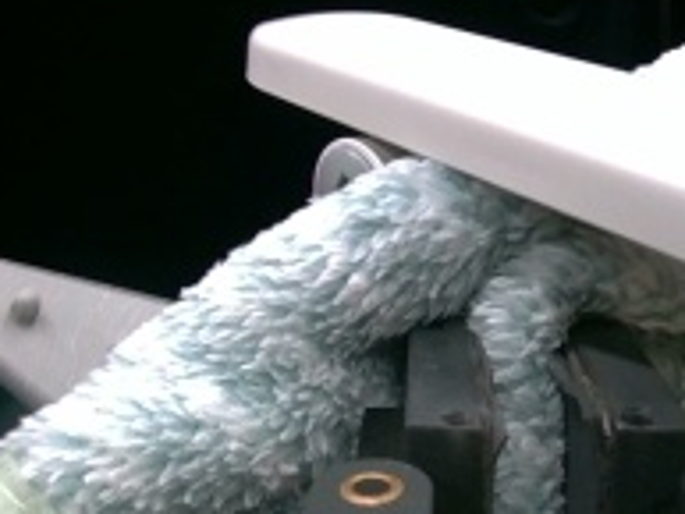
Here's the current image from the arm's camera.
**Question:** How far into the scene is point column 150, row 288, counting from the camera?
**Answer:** Roughly 1333 mm from the viewpoint.

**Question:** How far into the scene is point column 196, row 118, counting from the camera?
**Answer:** Roughly 1299 mm from the viewpoint.

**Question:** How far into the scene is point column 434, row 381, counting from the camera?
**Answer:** Roughly 83 mm from the viewpoint.

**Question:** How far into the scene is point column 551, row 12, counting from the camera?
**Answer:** Roughly 1631 mm from the viewpoint.

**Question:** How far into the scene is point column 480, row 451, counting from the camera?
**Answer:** Roughly 73 mm from the viewpoint.

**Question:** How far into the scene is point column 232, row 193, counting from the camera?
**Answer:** Roughly 1364 mm from the viewpoint.

